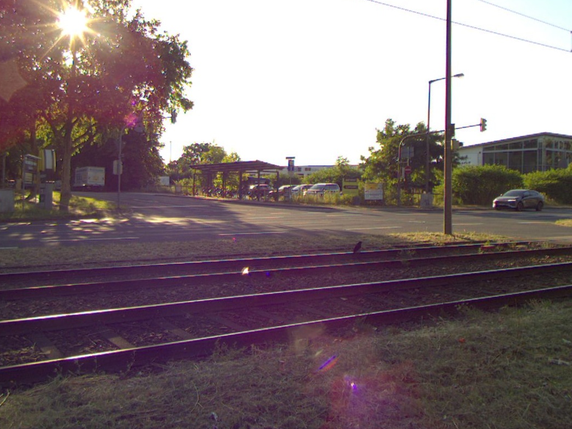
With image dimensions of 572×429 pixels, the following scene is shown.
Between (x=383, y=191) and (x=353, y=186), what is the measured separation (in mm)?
3292

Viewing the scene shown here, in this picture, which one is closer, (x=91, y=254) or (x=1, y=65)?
(x=91, y=254)

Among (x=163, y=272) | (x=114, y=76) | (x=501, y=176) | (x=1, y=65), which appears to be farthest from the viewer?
(x=501, y=176)

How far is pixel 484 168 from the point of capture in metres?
54.0

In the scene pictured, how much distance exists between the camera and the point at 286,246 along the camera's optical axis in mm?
13049

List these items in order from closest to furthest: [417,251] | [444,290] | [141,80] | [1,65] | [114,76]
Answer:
[444,290]
[417,251]
[1,65]
[114,76]
[141,80]

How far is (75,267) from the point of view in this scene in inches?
358

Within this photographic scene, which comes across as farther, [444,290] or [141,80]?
[141,80]

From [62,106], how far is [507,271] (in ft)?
136

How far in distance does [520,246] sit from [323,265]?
21.8 ft

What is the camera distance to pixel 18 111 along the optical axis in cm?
2938

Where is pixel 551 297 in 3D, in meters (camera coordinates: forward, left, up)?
(8.50, -3.69, -1.12)

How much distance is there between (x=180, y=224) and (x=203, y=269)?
1103 centimetres

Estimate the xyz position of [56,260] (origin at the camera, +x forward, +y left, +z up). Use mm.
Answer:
(9533, 4214, -840)

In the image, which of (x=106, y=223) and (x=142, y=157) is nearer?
(x=106, y=223)

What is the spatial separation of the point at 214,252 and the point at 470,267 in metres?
4.95

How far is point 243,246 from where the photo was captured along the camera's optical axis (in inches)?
497

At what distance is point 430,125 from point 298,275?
4238cm

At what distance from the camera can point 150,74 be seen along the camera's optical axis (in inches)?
1394

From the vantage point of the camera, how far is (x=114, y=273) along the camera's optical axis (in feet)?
30.3

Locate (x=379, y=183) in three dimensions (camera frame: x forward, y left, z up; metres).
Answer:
(45.47, -7.34, 2.45)

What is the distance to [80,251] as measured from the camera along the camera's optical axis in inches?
413

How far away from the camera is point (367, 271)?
10.4 meters
